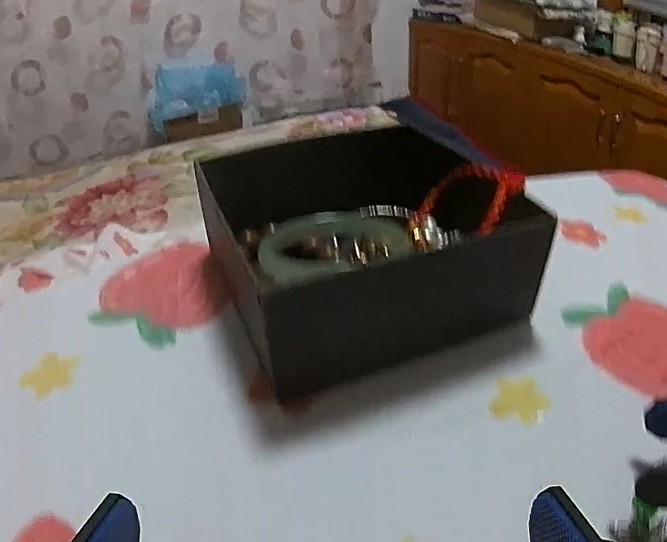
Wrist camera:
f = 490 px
Q1. How much distance separates the camera from point column 312, row 290? In centimetres, please. Answer in JSON.
A1. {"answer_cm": 15.7}

Q2. Is point column 174, row 523 in front of point column 491, row 412, as seen from the camera? Answer in JSON.
A2. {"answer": true}

Q3. Out of point column 192, row 16 and point column 538, row 271, which is closer in? Answer in JSON.
A3. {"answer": "point column 538, row 271"}

Q4. How far would I have to move to get from point column 491, row 412 to point column 609, row 2 in a straight line? In centimetres, please. Answer in JSON.
A4. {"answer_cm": 201.4}

Q5. Tell me the distance from the viewpoint to point column 609, row 2. In centimetres, please. Answer in JSON.
A5. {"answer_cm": 148.8}

Q6. What's the camera depth reading for point column 516, row 18? In centimetres, please. Answer in JSON.
A6. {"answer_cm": 149.2}

Q7. How far are point column 538, row 271 and point column 516, row 18 from each other? In centimetres, please. Answer in JSON.
A7. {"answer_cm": 167.8}

